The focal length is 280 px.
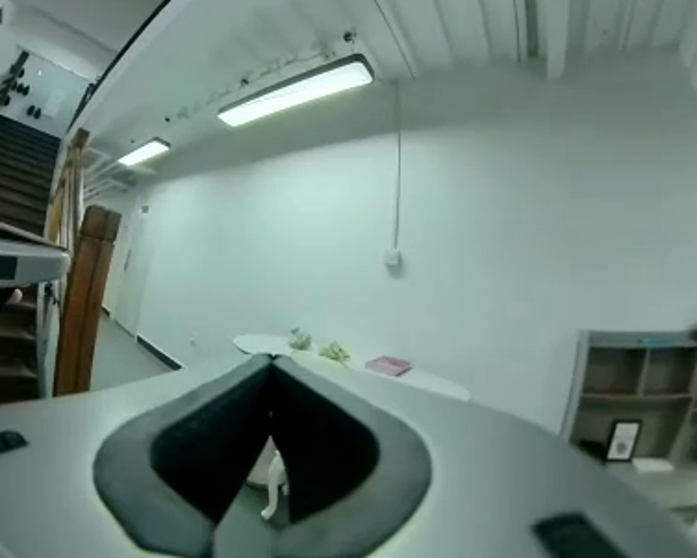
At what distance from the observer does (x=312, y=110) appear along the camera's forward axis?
6.776ft

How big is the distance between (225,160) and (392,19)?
204.4cm

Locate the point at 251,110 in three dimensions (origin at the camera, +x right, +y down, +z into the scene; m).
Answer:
(-0.618, -1.137, 1.583)

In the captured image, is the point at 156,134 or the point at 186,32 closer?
the point at 186,32

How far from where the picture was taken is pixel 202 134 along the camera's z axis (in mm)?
2514

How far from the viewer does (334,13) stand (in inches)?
45.51

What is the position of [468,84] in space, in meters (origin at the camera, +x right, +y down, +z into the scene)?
(0.838, -1.181, 1.538)

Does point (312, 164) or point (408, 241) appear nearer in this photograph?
point (408, 241)

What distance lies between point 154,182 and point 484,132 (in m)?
3.987

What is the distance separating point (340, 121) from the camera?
6.332 ft

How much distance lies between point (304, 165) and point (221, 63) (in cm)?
101.9

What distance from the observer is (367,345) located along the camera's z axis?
5.534 feet

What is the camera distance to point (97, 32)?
8.435 ft

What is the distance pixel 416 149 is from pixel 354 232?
2.152 feet

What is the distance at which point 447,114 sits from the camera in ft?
5.216

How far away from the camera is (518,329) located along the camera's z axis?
1.374 metres

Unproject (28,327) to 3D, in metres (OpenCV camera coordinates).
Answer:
(-1.965, 0.444, 1.082)

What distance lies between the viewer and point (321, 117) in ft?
6.606

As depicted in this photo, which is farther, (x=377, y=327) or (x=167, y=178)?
(x=167, y=178)

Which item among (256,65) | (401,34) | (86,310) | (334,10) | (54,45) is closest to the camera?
(86,310)

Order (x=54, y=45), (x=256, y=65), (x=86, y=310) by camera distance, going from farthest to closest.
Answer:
(x=54, y=45) > (x=256, y=65) > (x=86, y=310)

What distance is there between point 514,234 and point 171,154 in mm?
3926

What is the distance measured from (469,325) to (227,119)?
2045mm
